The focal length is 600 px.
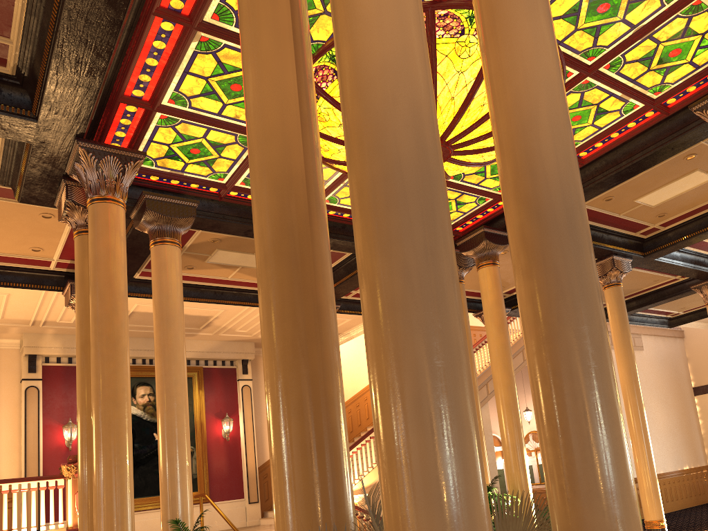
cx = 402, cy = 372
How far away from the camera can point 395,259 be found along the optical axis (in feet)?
6.43

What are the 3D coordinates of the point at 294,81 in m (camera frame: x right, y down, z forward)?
(-0.52, -1.38, 2.84)

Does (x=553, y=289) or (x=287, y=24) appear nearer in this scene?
(x=553, y=289)

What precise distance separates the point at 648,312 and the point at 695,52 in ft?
41.4

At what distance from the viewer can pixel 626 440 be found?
2415 millimetres

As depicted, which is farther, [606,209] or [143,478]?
[143,478]

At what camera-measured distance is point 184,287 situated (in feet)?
36.1

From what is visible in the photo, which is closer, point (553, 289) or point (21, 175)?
point (553, 289)

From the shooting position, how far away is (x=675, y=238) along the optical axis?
1128 centimetres

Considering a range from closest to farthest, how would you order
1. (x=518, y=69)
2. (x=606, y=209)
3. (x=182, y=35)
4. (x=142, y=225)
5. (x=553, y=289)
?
(x=553, y=289) → (x=518, y=69) → (x=182, y=35) → (x=142, y=225) → (x=606, y=209)

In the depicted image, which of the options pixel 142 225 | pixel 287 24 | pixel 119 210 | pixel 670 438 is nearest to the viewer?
pixel 287 24

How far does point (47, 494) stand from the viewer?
42.5ft

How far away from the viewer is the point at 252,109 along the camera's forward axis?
2.84m

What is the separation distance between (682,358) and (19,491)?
21.9m

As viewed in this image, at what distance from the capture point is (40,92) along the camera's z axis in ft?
17.5

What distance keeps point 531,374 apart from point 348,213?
270 inches

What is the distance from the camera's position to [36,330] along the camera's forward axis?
510 inches

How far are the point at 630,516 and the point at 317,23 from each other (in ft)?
16.2

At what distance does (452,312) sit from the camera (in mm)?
1974

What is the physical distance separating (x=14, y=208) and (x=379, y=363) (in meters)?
7.83

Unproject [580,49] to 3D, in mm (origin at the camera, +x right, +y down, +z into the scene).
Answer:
(1748, -3236, 6020)

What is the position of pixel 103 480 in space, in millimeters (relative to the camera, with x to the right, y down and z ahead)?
(-2770, 1012, 5617)

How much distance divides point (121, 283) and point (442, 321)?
16.9ft
